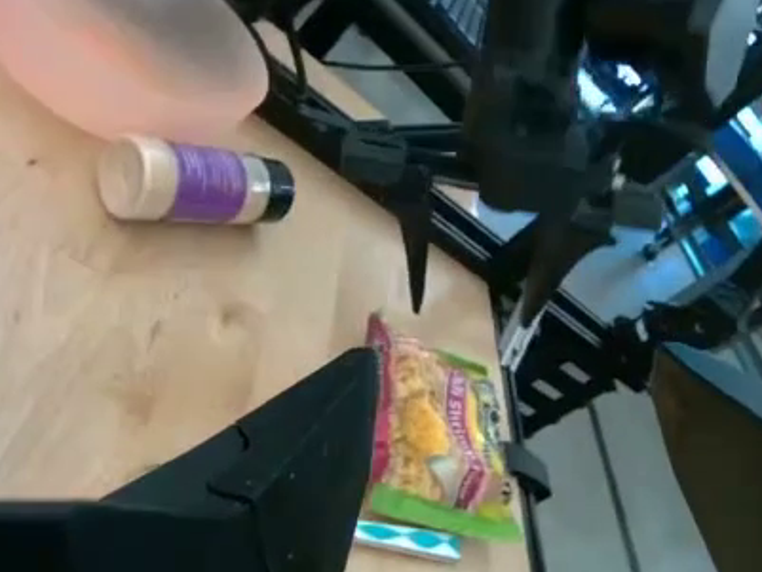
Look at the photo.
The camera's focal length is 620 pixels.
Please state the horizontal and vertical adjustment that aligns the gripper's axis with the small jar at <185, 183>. Left 0.160 meters; down 0.022 meters.
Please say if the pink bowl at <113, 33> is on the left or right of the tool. Left.
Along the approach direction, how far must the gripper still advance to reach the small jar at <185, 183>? About 0.237 meters.
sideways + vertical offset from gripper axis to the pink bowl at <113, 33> Left 0.246 meters; up 0.057 meters.
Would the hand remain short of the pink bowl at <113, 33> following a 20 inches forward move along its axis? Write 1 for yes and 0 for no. 0
